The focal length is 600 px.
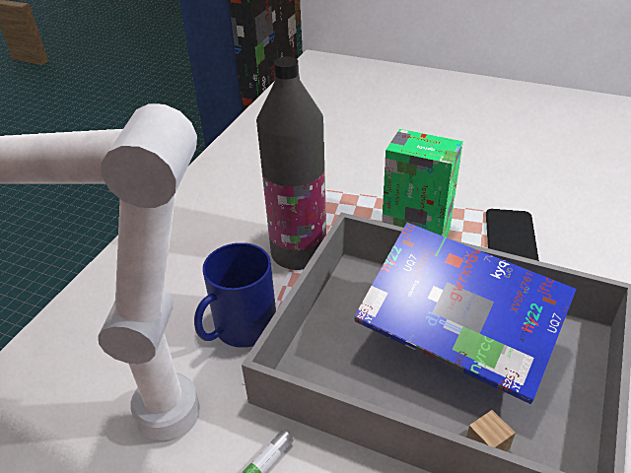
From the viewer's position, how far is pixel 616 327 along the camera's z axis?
0.753 metres

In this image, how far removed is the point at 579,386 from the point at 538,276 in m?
0.143

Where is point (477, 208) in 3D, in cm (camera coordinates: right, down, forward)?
(27.2, -4.7, 100.2)

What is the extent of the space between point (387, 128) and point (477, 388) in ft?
2.057

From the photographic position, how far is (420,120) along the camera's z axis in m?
1.225

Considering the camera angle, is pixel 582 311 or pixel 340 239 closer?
pixel 582 311

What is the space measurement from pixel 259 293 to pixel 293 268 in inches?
6.46

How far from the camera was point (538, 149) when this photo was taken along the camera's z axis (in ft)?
3.711

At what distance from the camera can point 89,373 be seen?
30.29 inches

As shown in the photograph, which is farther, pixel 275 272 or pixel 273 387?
pixel 275 272

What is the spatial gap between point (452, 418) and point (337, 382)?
0.467ft

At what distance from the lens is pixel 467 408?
0.709m

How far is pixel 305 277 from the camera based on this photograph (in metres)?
0.782

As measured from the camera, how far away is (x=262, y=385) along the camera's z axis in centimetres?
68.8

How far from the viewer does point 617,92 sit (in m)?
1.276

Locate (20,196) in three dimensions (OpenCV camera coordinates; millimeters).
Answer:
(-1200, -162, 2430)

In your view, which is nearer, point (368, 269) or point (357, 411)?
point (357, 411)
